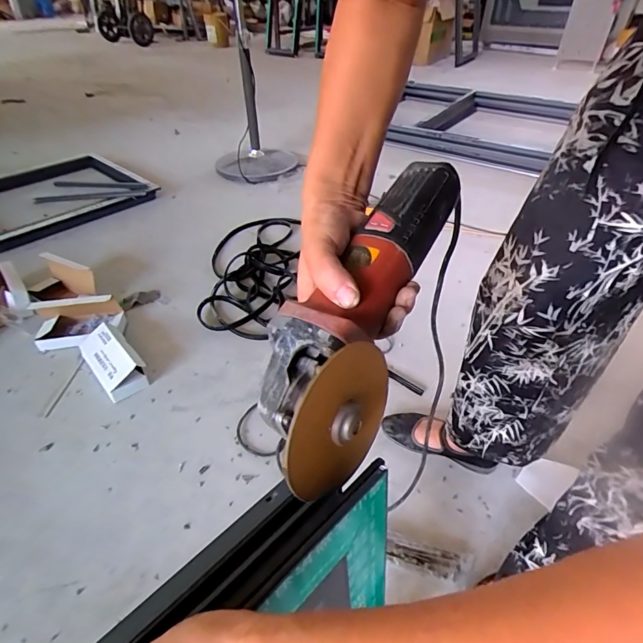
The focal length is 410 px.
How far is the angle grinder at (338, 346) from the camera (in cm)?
30.3
